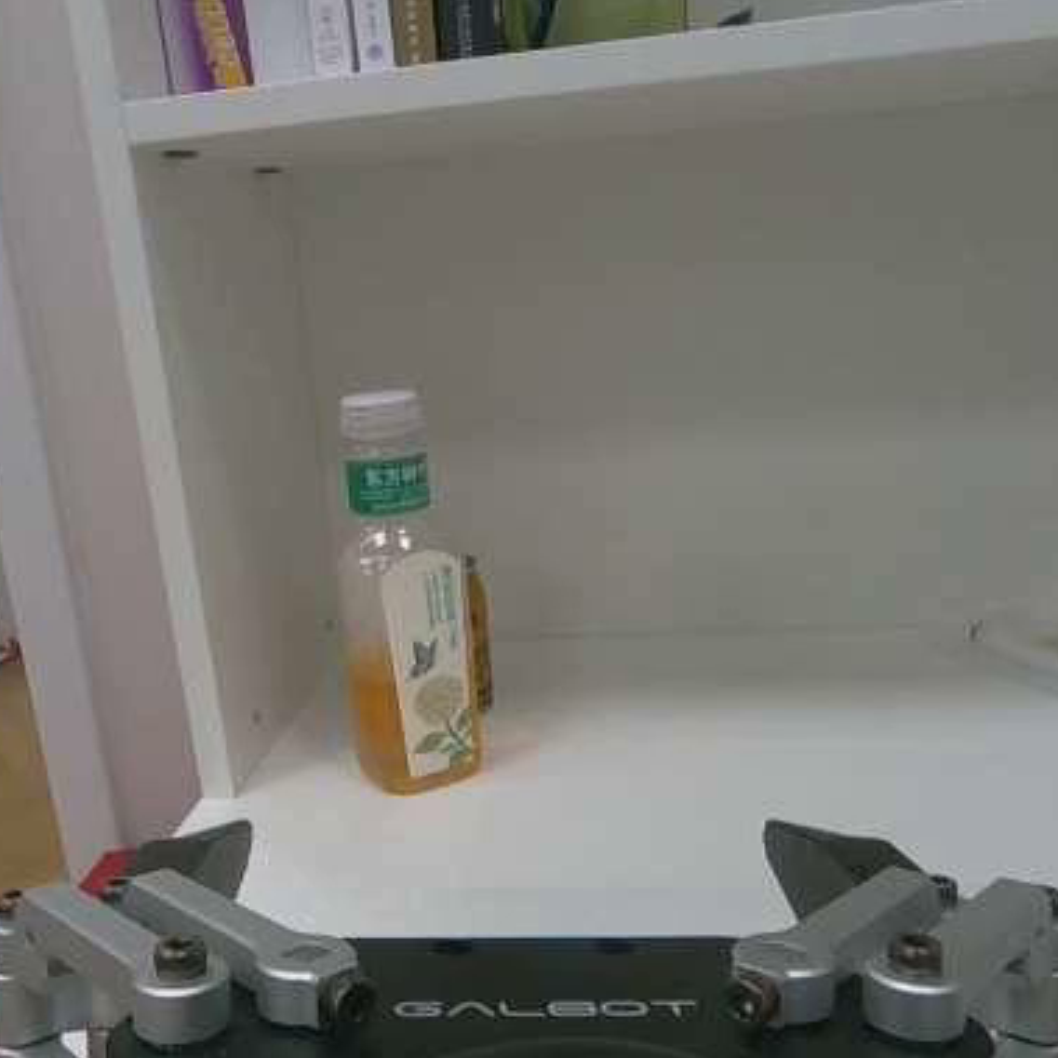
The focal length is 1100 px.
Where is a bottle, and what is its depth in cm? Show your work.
Position in the image: (403, 587)
Endpoints: (380, 392), (423, 789)
Size in the image = √((423 - 380)² + (789 - 392)²) = 399 px
Real size ≈ 20.4 cm
Depth = focal length · real size / size in the image = 1100 · 20.4 / 399 = 56.2 cm
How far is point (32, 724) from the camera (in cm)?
268.8
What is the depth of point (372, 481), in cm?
53.9
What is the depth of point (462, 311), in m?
0.72
